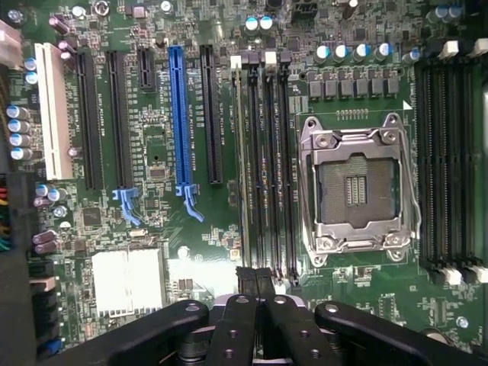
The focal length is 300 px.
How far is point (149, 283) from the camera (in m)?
0.200
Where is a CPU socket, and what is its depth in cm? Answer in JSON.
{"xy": [358, 202], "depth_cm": 20.4}
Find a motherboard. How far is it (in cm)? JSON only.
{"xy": [194, 140], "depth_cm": 20.3}
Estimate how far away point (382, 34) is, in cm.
20.1
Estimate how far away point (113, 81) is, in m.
0.197
